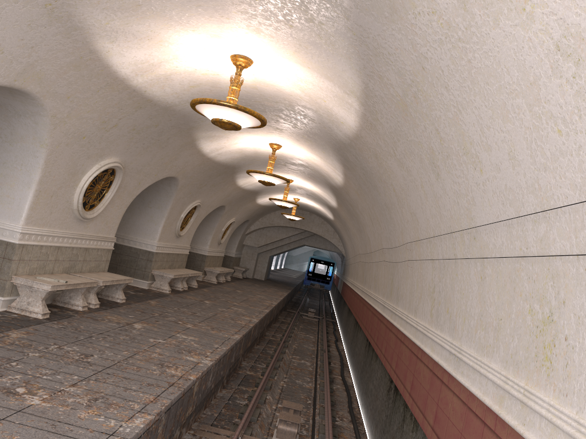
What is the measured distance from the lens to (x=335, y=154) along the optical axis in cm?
941

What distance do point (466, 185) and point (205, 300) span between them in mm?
10503

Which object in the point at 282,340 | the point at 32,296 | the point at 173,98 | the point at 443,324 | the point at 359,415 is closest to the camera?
the point at 443,324

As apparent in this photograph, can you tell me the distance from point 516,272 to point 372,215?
6949mm

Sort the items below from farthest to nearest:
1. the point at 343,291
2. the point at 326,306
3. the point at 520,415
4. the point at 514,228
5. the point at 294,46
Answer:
the point at 326,306
the point at 343,291
the point at 294,46
the point at 514,228
the point at 520,415

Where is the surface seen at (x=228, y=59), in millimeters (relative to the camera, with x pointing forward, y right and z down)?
(6678, -847, -2112)

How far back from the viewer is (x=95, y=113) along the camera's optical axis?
729 centimetres

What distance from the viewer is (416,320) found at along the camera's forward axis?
614 cm

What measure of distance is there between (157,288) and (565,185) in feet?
39.3

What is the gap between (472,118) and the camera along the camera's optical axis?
3391 mm

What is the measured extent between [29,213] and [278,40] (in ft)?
14.7

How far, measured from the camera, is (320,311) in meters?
28.5

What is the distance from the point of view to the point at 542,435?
8.45ft

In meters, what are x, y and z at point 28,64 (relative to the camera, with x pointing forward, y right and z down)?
(5.56, -2.90, -1.69)

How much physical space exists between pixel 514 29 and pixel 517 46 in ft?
0.28

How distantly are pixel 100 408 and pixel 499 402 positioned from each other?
10.7 feet

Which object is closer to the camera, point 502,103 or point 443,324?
point 502,103

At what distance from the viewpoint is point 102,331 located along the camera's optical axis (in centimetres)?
732

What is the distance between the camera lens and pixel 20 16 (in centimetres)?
488

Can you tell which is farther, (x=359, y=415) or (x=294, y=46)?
(x=359, y=415)

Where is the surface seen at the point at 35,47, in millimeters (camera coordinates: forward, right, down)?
(5388, -2731, -1832)

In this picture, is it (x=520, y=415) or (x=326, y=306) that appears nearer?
(x=520, y=415)

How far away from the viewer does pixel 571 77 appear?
2.17 meters
